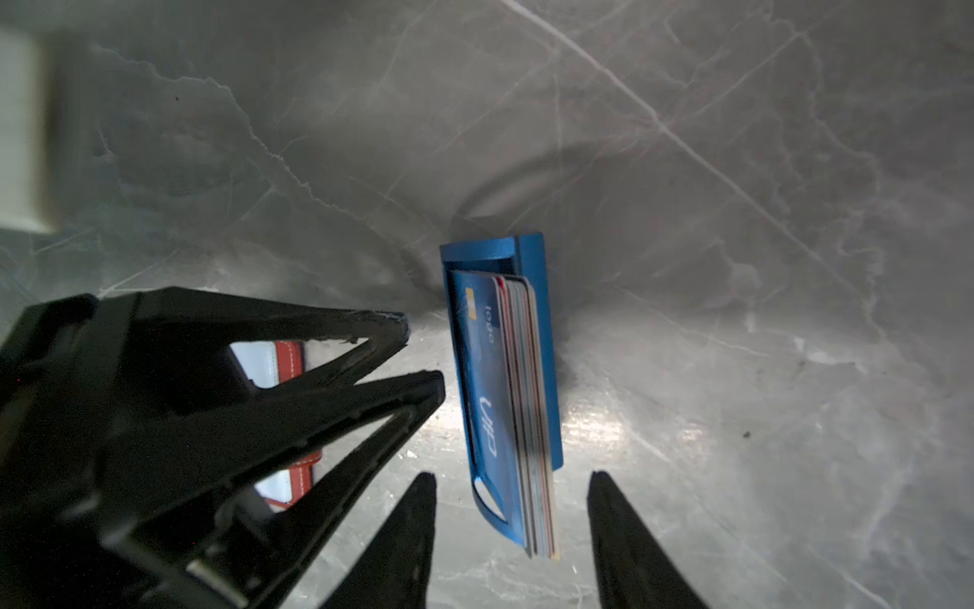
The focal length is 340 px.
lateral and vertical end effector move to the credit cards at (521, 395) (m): right 0.006, up 0.013
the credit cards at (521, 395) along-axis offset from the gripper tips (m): 0.022
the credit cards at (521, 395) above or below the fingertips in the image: above
